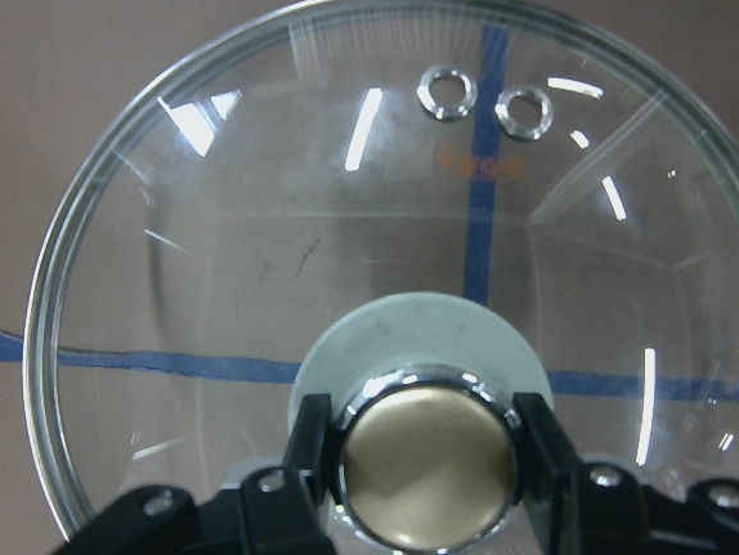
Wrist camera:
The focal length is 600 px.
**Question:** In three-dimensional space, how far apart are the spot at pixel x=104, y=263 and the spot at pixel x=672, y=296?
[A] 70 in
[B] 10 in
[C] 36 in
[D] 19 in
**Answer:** [B] 10 in

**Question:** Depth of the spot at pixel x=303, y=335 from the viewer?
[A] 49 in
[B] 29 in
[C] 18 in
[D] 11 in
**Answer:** [D] 11 in

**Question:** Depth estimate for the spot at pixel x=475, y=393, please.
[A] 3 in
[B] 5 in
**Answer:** [B] 5 in

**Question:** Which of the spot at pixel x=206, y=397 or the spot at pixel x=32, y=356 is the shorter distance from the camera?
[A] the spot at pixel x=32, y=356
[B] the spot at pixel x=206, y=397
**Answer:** [A] the spot at pixel x=32, y=356

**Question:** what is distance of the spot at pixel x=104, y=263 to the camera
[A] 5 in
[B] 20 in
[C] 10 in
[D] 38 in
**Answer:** [C] 10 in

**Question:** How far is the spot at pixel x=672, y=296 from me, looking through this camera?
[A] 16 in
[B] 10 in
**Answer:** [B] 10 in

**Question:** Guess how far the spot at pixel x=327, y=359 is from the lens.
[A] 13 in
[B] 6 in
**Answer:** [B] 6 in

